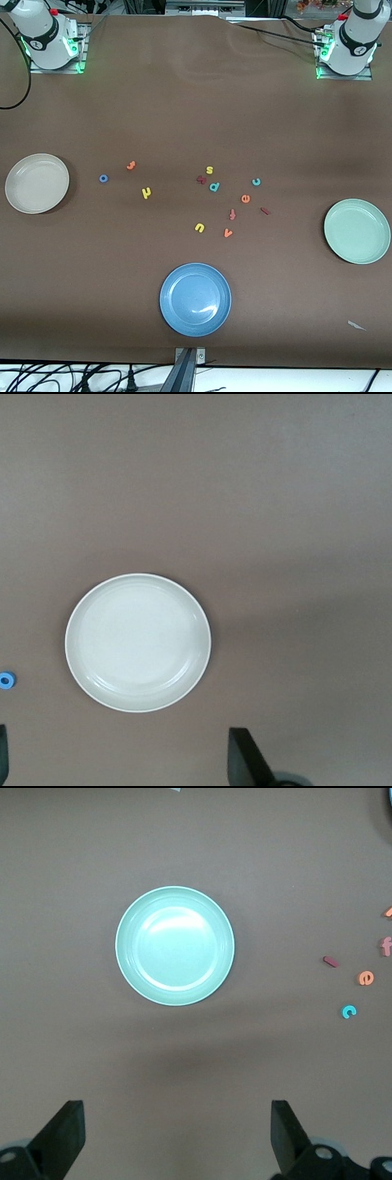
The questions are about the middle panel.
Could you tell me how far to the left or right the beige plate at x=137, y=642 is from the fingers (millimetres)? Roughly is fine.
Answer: right: 2 mm
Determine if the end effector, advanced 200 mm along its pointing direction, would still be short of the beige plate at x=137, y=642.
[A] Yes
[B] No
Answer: [A]
